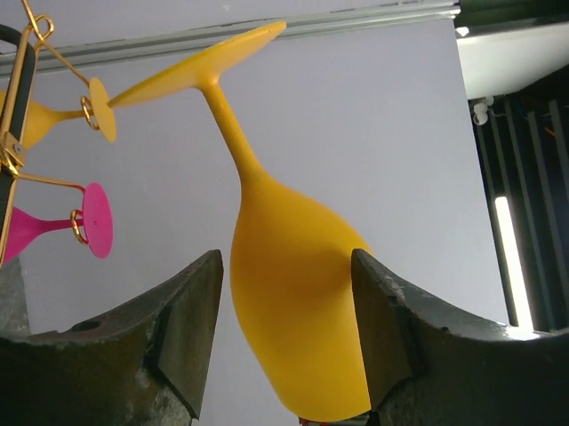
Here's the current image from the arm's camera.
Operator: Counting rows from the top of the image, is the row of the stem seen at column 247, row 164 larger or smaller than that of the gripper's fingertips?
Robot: smaller
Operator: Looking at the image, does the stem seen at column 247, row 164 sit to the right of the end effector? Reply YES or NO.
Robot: NO
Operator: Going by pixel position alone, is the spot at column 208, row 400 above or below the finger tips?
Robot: below
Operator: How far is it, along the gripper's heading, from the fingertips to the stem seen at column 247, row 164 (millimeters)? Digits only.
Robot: 33
